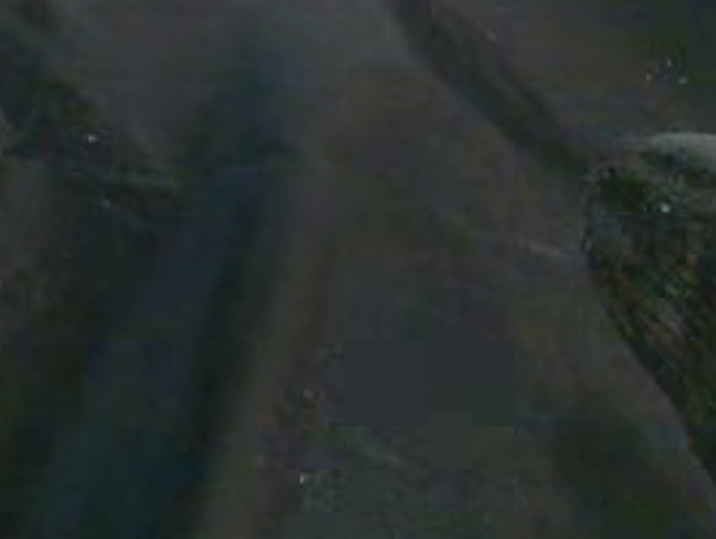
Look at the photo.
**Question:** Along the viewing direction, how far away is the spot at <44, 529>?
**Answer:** 16.8cm.

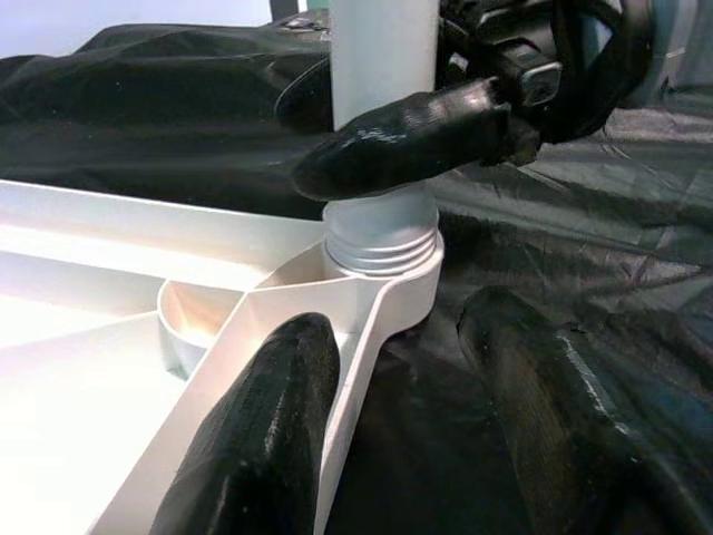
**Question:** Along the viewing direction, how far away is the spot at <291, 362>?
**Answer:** 7.5cm.

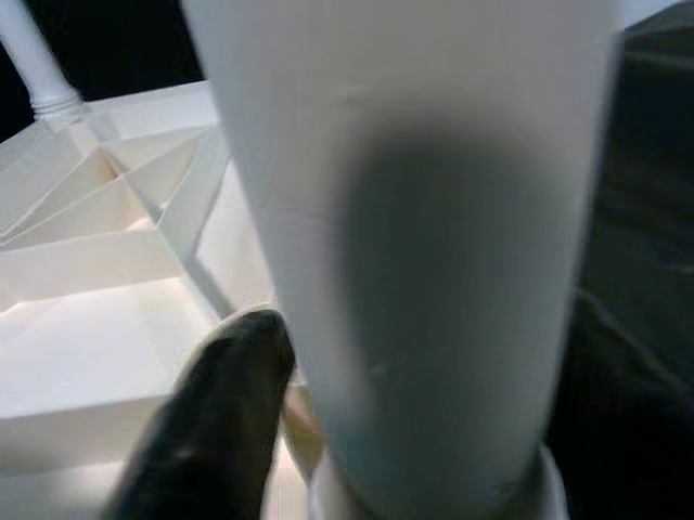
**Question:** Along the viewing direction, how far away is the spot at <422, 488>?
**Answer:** 6.1cm.

